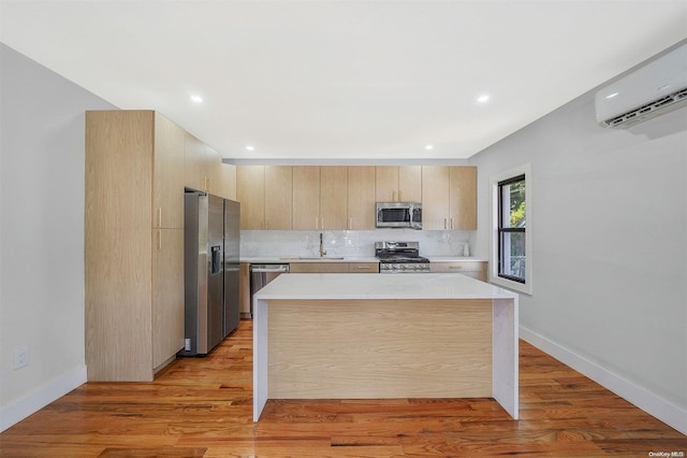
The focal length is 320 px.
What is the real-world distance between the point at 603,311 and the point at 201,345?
3.52m

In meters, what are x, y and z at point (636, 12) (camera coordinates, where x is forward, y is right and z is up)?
(1.67, 1.51, 1.12)

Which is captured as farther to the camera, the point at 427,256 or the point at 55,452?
the point at 427,256

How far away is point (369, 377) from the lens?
2340mm

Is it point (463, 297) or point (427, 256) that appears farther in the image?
point (427, 256)

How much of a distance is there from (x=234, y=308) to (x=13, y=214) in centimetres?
231

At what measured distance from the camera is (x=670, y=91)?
1813 mm

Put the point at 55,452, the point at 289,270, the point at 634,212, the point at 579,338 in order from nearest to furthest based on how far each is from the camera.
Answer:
the point at 55,452
the point at 634,212
the point at 579,338
the point at 289,270

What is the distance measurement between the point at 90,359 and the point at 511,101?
4.11 meters

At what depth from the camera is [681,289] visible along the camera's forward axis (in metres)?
1.96

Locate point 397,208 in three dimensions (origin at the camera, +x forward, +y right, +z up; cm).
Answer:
(471, 79, 30)

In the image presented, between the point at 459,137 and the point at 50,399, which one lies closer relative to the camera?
the point at 50,399

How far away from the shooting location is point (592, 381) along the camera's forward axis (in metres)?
2.60

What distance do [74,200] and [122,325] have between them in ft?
3.44

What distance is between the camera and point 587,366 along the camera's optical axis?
8.73 feet

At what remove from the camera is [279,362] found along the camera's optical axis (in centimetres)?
234

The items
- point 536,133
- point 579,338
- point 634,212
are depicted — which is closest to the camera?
point 634,212

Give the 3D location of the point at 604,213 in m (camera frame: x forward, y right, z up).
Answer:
(2.49, 2.01, 0.12)

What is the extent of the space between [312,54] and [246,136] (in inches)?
77.4

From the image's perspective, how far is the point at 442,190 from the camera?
482 centimetres

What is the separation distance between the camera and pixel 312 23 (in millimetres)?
1758

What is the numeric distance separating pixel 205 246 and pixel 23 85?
1754 mm

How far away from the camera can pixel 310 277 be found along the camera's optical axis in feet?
9.07
